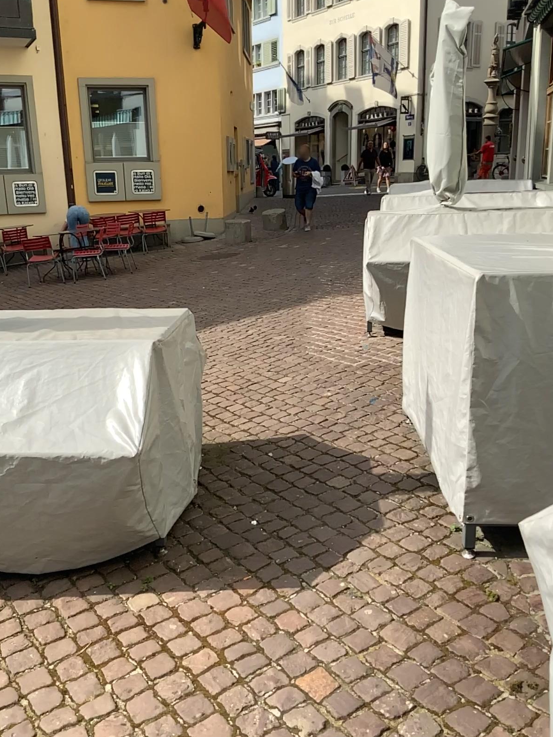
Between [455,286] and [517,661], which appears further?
[455,286]

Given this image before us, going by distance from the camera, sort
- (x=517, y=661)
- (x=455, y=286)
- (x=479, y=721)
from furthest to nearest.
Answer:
(x=455, y=286) → (x=517, y=661) → (x=479, y=721)

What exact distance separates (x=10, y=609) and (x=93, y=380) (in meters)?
0.87

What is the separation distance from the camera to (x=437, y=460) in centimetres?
300

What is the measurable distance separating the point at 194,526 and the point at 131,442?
2.23 ft

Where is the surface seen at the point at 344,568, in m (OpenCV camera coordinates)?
(0.24, 0.72, 2.66)

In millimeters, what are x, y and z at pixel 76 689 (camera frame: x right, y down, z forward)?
(-591, 949, 2159)

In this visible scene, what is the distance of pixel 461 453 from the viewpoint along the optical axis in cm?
262

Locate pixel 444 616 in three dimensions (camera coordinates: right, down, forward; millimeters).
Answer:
(527, 778, 2324)

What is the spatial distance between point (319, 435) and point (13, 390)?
5.51 feet

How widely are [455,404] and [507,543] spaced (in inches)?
21.5

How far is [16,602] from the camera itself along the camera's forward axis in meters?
2.64

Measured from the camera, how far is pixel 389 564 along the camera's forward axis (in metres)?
2.65

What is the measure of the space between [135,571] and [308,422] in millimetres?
1535

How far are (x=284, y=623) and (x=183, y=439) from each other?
3.25 ft

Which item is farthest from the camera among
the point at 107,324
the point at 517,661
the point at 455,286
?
the point at 107,324

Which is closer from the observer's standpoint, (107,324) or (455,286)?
(455,286)

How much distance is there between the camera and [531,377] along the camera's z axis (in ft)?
8.35

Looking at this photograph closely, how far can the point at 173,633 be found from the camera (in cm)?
237

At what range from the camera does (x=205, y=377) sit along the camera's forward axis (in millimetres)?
4910

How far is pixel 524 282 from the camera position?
245 cm

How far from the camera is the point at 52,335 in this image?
9.33 ft
